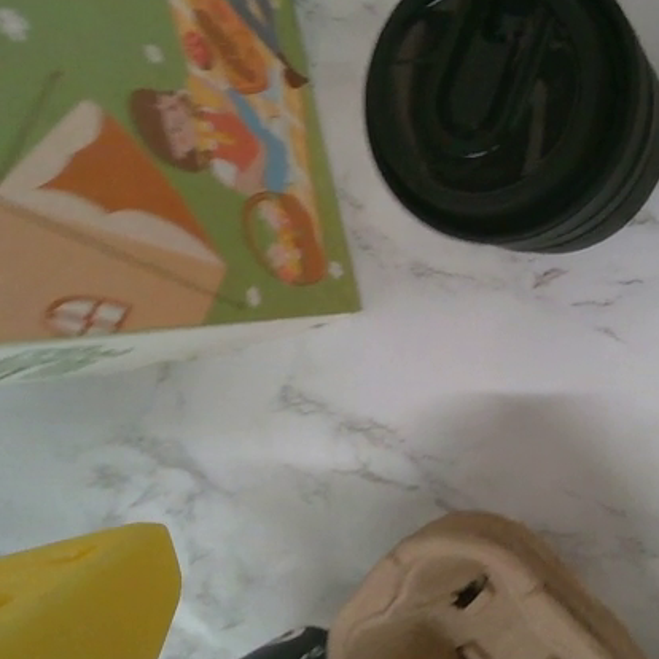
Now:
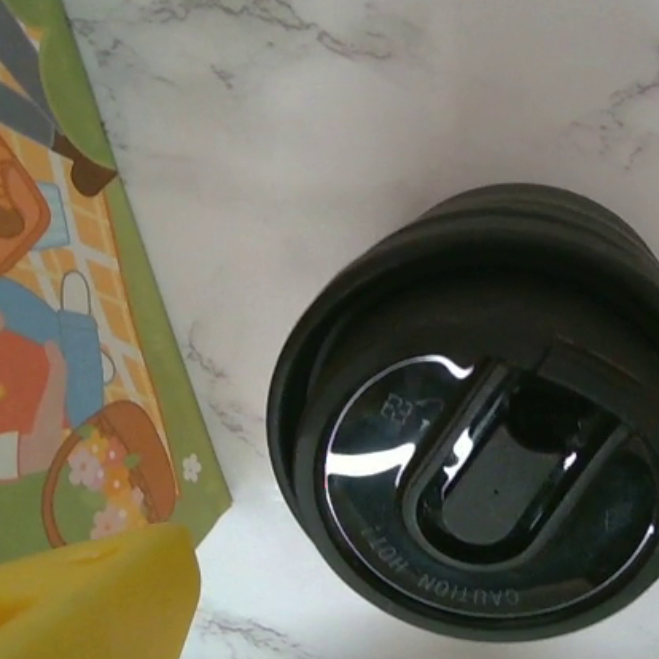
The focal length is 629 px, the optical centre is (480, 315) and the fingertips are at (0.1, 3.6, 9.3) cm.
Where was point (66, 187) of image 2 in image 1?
[280, 77]
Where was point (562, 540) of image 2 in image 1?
[518, 109]
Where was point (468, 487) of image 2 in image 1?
[461, 78]
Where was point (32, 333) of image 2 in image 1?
[251, 129]
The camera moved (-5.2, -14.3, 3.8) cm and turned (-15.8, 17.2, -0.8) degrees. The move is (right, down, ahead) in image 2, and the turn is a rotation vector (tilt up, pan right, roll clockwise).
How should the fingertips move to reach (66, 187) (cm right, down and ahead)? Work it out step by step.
Match in image 1: (280, 77)
Lens distortion: small
Corrected for the turn = (280, 77) rotated by (15.8, -17.2, 0.8) degrees = (-18, -229)
Shift in y = -229 − 187 = -416 px
Pixels from centre = -229 − 315 = -544 px
Depth = (focal length × move down − pixels from centre × move ahead) / shift = (629 × (-14.3) − (-544) × 3.8) / (-416) = (-8994.7 − (-2067.2)) / (-416) = -6927.5 / (-416) = 16.7 cm
Right of the camera ≈ -11.2 cm
Down from the camera ≈ -3.4 cm
Offset = (right, down, depth) − fingertips = (-11.2, -3.4, 16.7) − (0.1, 3.6, 9.3) = (-11.3, -7.0, 7.4) cm
If I closed now, would that point be between the fingertips? no
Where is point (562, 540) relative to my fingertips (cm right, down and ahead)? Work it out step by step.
Match in image 1: (518, 109)
Lens distortion: small
Corrected for the turn = (518, 109) rotated by (15.8, -17.2, 0.8) degrees = (321, -120)
Shift in y = -120 − 540 = -660 px
Pixels from centre = -120 − 315 = -435 px
Depth = (focal length × move down − pixels from centre × move ahead) / shift = (629 × (-14.3) − (-435) × 3.8) / (-660) = (-8994.7 − (-1653)) / (-660) = -7341.7 / (-660) = 11.1 cm
Right of the camera = (x − centre x) × depth / focal length = (562 − 480) × 11.1 / 629 = 1.4 cm
Down from the camera = (y − centre y) × depth / focal length = (540 − 315) × 11.1 / 629 = 4.0 cm
Offset = (right, down, depth) − fingertips = (1.4, 4.0, 11.1) − (0.1, 3.6, 9.3) = (1.3, 0.4, 1.8) cm
If I closed now, would that point be between the fingertips? maybe
